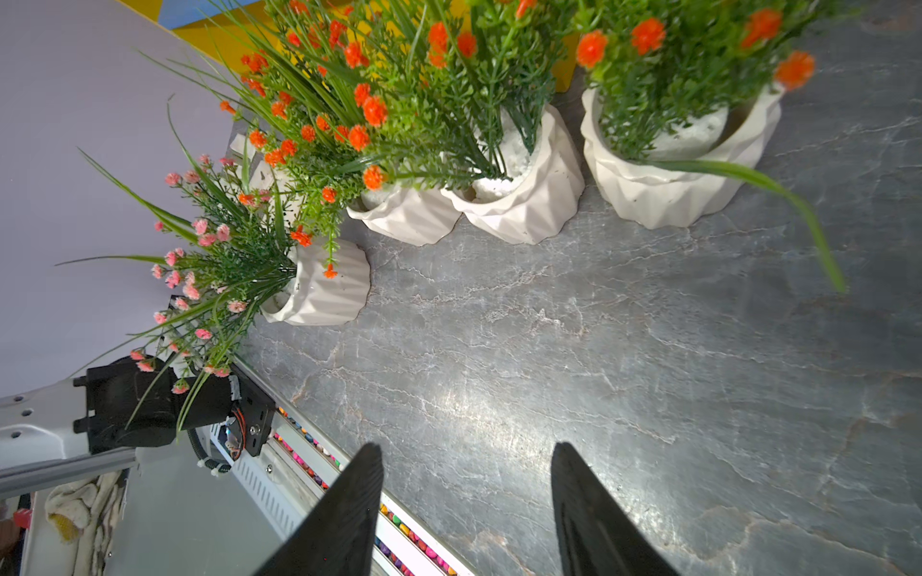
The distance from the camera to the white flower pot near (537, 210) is 20.9 cm.
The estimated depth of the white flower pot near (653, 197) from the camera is 17.3 cm.
